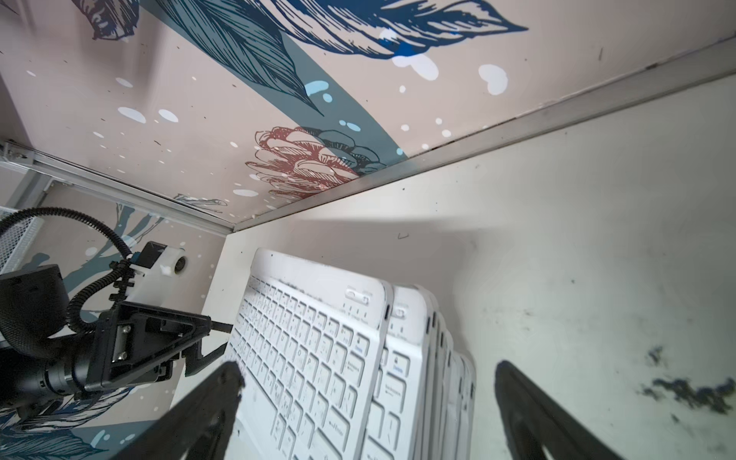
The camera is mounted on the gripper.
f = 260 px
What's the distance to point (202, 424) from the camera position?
Approximately 7.6 centimeters.
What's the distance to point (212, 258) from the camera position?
Approximately 73.0 centimeters.
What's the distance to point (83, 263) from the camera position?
Approximately 56.4 centimeters.
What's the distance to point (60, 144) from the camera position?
Approximately 47.7 centimeters.
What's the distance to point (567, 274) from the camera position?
Approximately 14.9 centimeters.
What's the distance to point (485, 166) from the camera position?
Approximately 20.9 centimeters.
